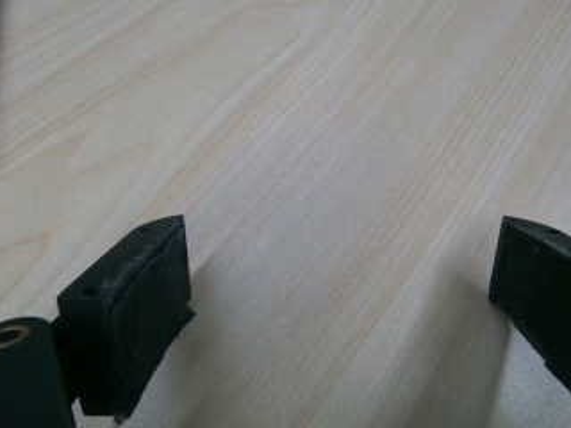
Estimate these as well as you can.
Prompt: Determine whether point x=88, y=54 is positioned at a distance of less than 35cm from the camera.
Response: yes

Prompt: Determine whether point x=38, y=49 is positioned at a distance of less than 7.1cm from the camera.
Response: no

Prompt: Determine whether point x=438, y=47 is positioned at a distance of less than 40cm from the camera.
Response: yes

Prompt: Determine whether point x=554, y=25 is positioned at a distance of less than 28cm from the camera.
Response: yes

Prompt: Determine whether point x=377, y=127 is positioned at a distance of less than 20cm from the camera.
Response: yes

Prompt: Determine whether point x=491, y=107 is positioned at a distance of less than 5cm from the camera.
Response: no

